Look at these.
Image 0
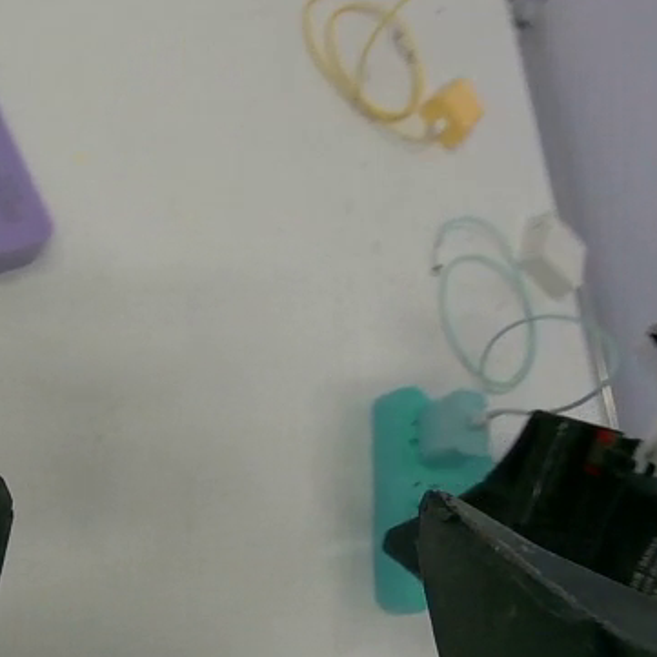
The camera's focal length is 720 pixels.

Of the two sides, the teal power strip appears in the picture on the right.
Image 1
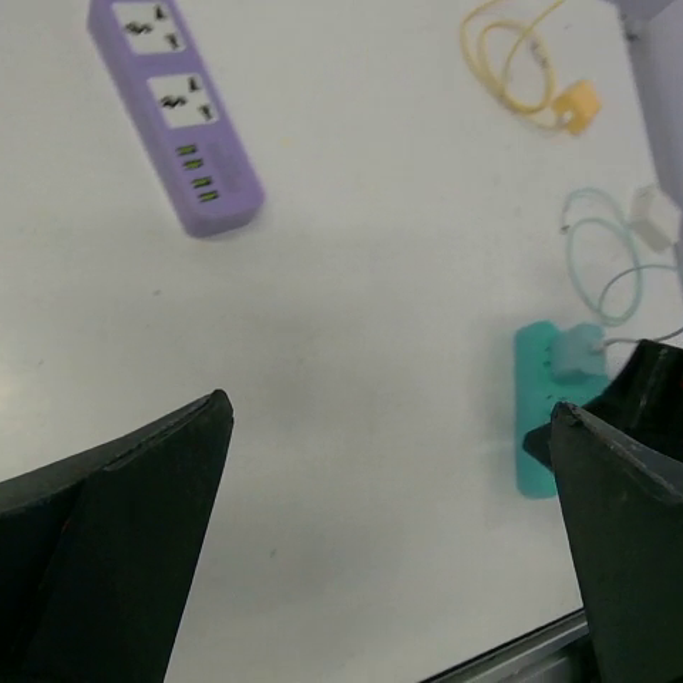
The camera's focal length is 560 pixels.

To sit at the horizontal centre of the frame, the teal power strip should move left.
